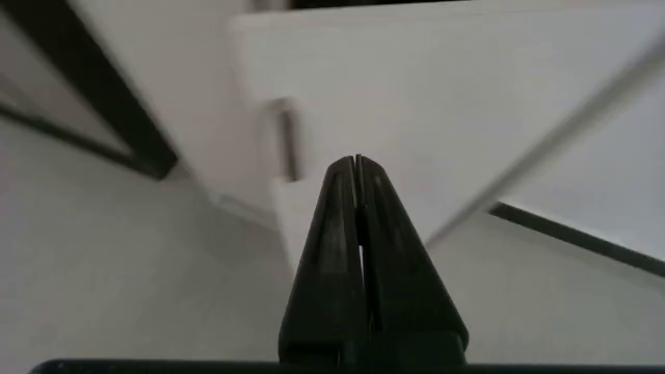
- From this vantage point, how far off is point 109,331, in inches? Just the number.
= 34.1
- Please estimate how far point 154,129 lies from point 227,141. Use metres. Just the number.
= 0.408
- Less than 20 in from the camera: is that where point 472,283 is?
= No.
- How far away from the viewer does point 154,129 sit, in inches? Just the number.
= 34.8
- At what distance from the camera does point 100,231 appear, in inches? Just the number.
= 37.6
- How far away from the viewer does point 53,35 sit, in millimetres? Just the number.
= 585
